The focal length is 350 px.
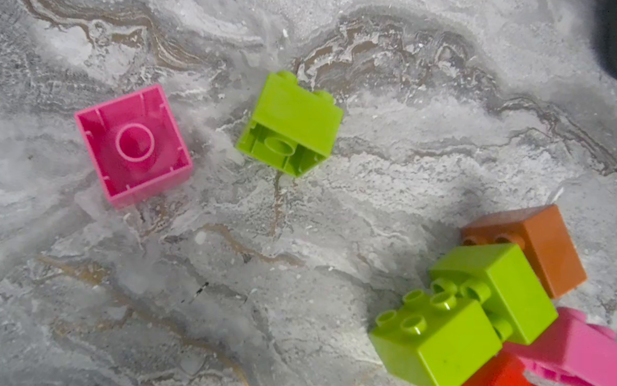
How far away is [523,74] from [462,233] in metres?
0.10

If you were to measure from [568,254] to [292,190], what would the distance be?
0.374ft

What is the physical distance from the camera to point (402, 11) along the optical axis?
0.20 meters

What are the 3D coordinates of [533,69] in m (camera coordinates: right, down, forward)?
(0.121, -0.063, 0.231)

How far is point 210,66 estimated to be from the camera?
0.15 metres

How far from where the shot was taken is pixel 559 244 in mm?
166

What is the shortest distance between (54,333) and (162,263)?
0.150 feet

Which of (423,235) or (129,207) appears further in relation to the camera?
(423,235)

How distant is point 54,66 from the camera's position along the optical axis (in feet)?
0.42

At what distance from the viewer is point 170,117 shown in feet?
0.39

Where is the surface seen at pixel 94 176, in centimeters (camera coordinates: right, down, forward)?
(-8.6, -0.7, 12.5)

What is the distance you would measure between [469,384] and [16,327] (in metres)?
0.17

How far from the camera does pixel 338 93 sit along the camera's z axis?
6.99 inches

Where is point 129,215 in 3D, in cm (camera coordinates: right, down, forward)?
(-7.2, 0.8, 12.8)

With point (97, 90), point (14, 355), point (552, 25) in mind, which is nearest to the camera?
point (14, 355)

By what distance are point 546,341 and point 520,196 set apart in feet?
0.24

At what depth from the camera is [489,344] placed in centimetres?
14.3

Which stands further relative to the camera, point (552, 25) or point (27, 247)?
point (552, 25)

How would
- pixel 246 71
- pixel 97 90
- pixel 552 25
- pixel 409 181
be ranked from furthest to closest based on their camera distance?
pixel 552 25 > pixel 409 181 > pixel 246 71 > pixel 97 90

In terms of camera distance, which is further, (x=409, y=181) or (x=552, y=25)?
(x=552, y=25)

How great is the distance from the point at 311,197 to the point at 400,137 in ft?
0.18

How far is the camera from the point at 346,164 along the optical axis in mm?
172

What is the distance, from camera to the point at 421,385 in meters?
0.14
